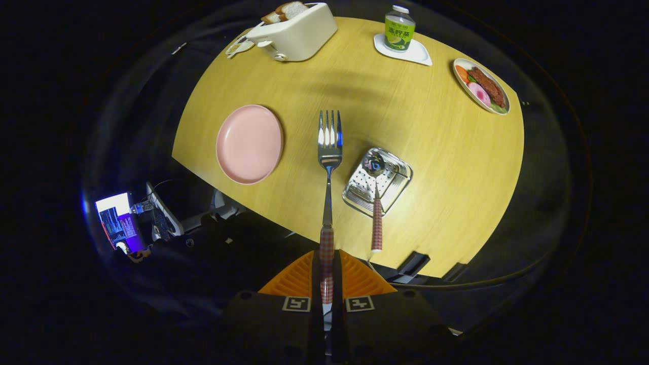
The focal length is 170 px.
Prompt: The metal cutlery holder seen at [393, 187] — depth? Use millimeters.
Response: approximately 304 millimeters

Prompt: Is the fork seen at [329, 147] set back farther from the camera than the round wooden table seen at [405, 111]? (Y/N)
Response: N

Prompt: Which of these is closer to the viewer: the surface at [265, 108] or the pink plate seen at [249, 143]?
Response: the surface at [265, 108]

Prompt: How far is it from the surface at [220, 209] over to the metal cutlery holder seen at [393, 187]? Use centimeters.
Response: approximately 141.0 centimeters

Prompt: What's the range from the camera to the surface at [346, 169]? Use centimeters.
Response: approximately 33.3 centimeters

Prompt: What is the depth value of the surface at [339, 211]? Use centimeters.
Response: approximately 35.3 centimeters

